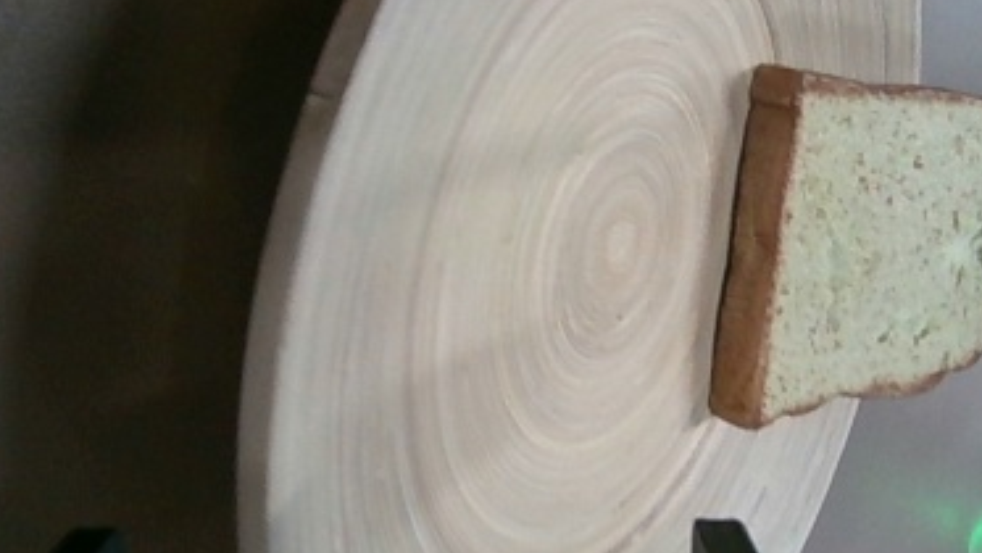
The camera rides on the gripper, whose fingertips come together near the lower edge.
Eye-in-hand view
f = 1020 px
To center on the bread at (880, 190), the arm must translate right.
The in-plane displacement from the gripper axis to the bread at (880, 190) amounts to 14.8 cm to the right and 3.7 cm up.
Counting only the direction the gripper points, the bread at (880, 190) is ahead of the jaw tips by 18.8 cm.
